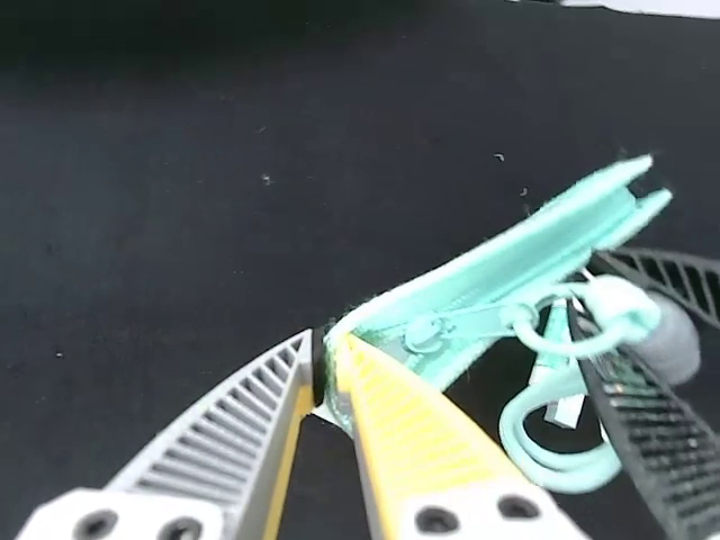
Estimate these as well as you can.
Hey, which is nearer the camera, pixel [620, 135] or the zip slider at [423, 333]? It looks like the zip slider at [423, 333] is nearer.
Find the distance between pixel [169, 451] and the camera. 84 mm, roughly.
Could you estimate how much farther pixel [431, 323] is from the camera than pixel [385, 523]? Approximately 59 mm.
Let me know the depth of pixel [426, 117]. Pixel [426, 117] sits about 427 mm away.
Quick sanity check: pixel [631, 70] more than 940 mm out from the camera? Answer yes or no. No
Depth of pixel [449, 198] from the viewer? Its depth is about 405 mm.
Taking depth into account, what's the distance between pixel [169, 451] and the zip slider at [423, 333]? They're about 72 mm apart.
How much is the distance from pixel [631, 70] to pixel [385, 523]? About 532 mm, straight-line.
